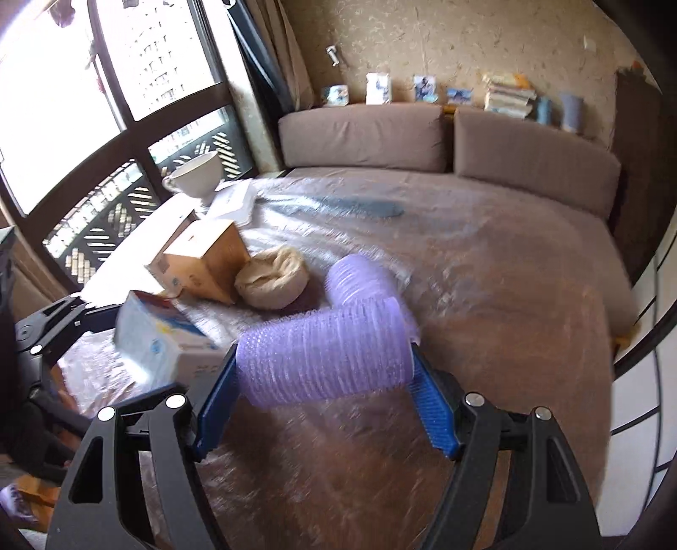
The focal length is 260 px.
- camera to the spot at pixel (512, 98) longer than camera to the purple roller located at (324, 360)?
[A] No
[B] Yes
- [B] Yes
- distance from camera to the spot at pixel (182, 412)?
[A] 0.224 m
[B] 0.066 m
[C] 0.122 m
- [B] 0.066 m
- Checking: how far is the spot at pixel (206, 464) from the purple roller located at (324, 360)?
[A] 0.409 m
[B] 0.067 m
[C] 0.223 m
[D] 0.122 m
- [D] 0.122 m
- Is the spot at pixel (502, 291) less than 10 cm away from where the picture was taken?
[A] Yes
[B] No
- [B] No
